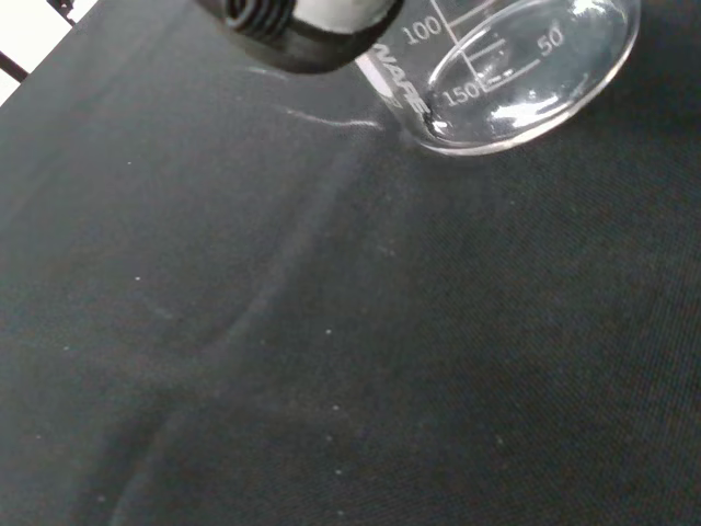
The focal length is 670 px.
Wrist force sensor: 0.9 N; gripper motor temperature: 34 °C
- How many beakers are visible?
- Just one
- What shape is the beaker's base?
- Round
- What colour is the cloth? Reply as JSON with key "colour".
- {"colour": "black"}
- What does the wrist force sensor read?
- The wrist force sensor reads 0.9 N.
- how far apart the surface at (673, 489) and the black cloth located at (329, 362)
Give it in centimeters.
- 7.6 cm
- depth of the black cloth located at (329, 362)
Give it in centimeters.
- 15.2 cm
